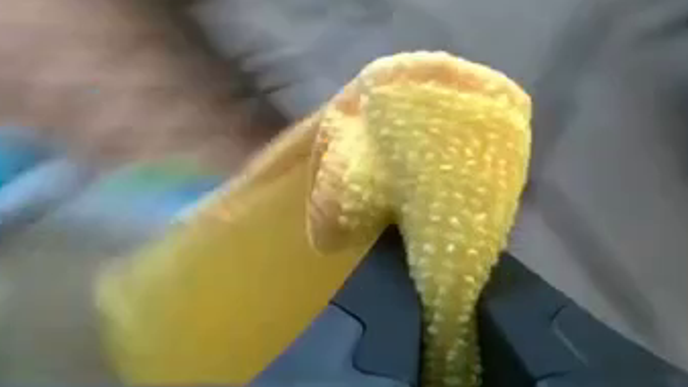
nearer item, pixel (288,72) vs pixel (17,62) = Pixel (17,62).
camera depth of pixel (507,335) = 6.9 cm.
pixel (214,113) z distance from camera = 32.6 cm.
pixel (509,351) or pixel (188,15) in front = Pixel (509,351).
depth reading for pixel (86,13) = 29.7 cm.
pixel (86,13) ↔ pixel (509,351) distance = 28.3 cm.
